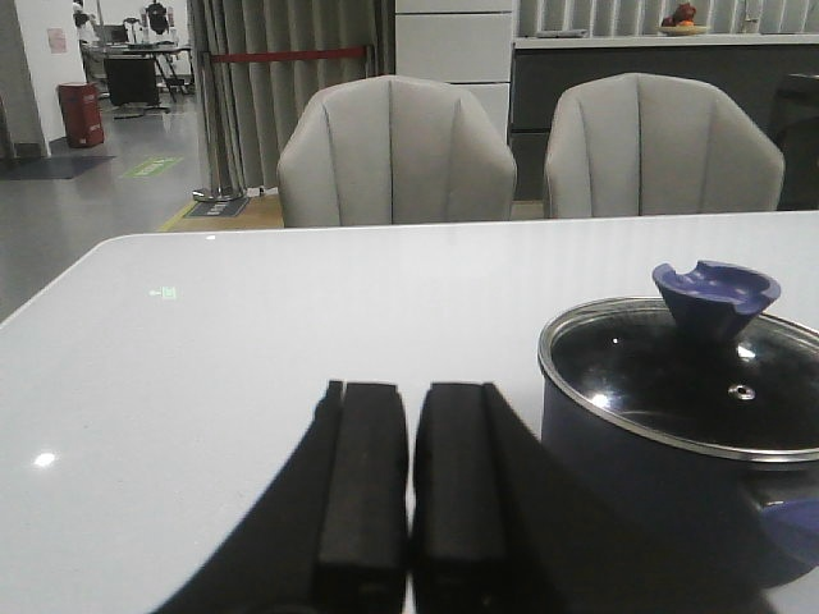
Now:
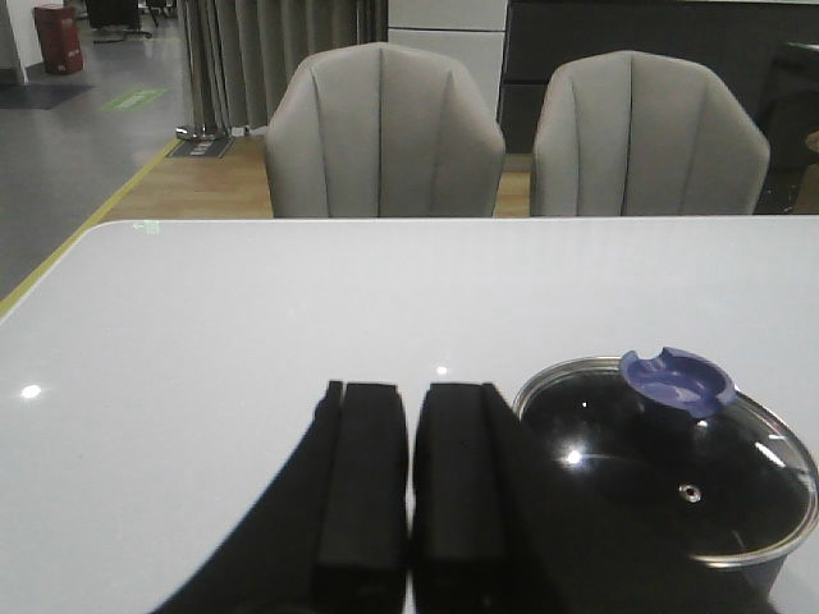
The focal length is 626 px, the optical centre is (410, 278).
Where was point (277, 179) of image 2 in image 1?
[290, 207]
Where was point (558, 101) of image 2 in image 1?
[567, 121]
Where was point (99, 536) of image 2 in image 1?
[101, 498]
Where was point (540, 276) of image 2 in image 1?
[560, 266]
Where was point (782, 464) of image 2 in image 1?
out of view
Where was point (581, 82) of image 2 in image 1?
[588, 102]
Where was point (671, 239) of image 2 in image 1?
[692, 232]
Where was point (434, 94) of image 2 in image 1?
[443, 120]
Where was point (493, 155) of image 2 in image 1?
[505, 176]
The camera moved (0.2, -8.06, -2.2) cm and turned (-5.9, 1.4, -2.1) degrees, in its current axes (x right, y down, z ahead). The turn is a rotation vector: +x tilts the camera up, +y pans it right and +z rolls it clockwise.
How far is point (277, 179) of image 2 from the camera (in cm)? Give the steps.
In image 1: (290, 207)
Lens distortion: small
Corrected for the turn = (290, 207) rotated by (5.9, -1.4, 2.1) degrees = (276, 135)
Shift in y = 135 - 179 = -44 px
Pixels from centre = 135 - 278 = -143 px
Depth = (focal length × move down - pixels from centre × move ahead) / shift = (626 × (-8.06) - (-143) × (-2.2)) / (-44) = (-5045.56 - 314.6) / (-44) = -5360.16 / (-44) = 121.8 cm
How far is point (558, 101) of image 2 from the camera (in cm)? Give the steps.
In image 1: (567, 121)
Lens distortion: small
Corrected for the turn = (567, 121) rotated by (5.9, -1.4, 2.1) degrees = (562, 57)
Shift in y = 57 - 101 = -44 px
Pixels from centre = 57 - 278 = -221 px
Depth = (focal length × move down - pixels from centre × move ahead) / shift = (626 × (-8.06) - (-221) × (-2.2)) / (-44) = (-5045.56 - 486.2) / (-44) = -5531.76 / (-44) = 125.7 cm
